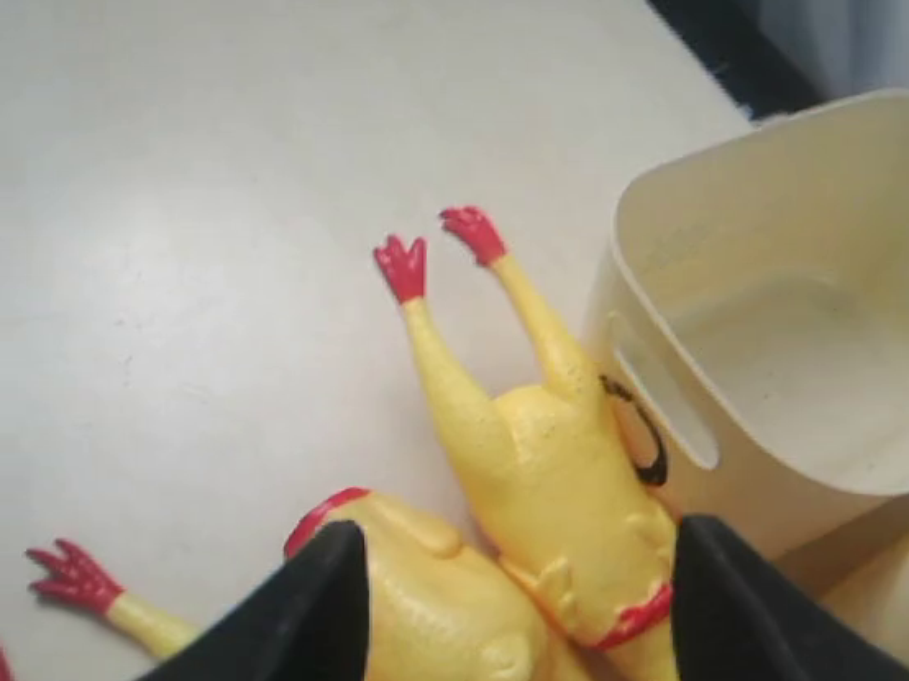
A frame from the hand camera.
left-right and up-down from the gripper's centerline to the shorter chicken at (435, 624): Left by 3 cm / down by 13 cm
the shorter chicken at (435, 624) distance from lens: 31 cm
